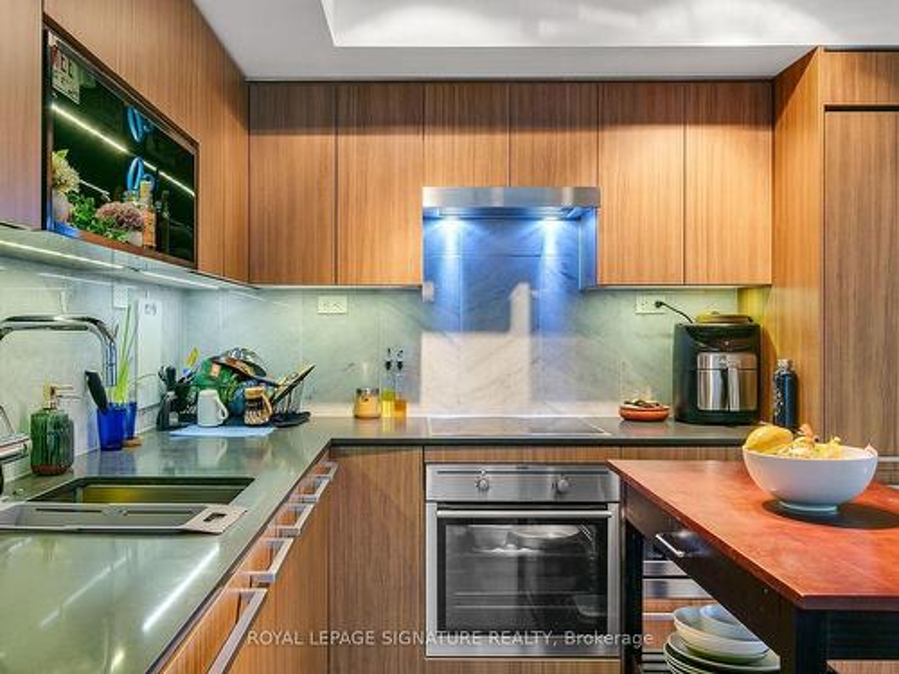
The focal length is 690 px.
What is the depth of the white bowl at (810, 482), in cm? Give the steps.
Opposite edges: (745, 468), (878, 463)
True span ≈ 26.0 cm
Apparent span = √((878 − 745)² + (468 − 463)²) = 133 px
Depth = focal length × true span ÷ apparent span = 690 × 26.0 ÷ 133 = 134.9 cm
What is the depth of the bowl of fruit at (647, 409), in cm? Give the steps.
Opposite edges: (619, 409), (669, 413)
True span ≈ 21.4 cm
Apparent span = √((669 − 619)² + (413 − 409)²) = 50 px
Depth = focal length × true span ÷ apparent span = 690 × 21.4 ÷ 50 = 295.3 cm
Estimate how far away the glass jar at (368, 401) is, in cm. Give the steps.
Opposite edges: (367, 387), (367, 419)
True span ≈ 13.8 cm
Apparent span = 419 − 387 = 32 px
Depth = focal length × true span ÷ apparent span = 690 × 13.8 ÷ 32 = 297.6 cm
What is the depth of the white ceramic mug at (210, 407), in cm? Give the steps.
Opposite edges: (211, 388), (211, 427)
True span ≈ 15.0 cm
Apparent span = 427 − 388 = 39 px
Depth = focal length × true span ÷ apparent span = 690 × 15.0 ÷ 39 = 265.4 cm
